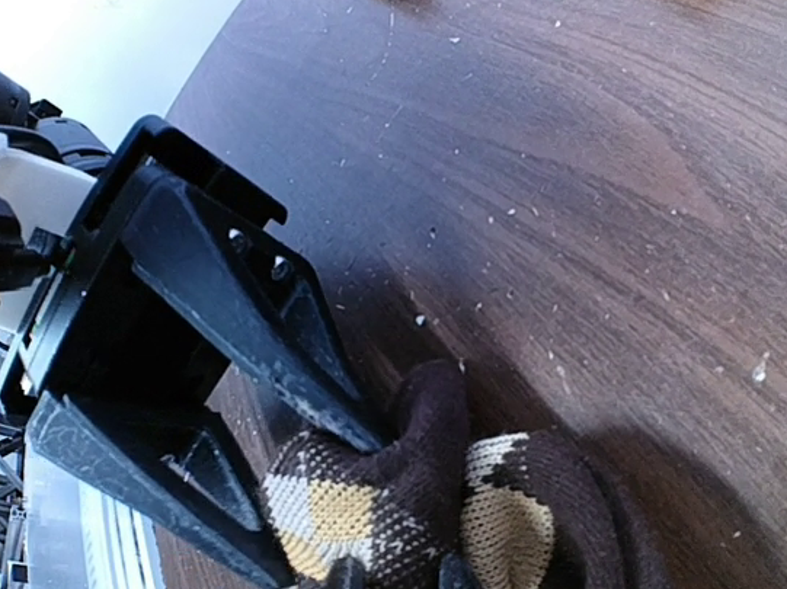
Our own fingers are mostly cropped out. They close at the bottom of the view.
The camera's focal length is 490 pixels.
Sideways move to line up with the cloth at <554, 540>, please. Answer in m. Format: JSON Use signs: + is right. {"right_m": 0.030}
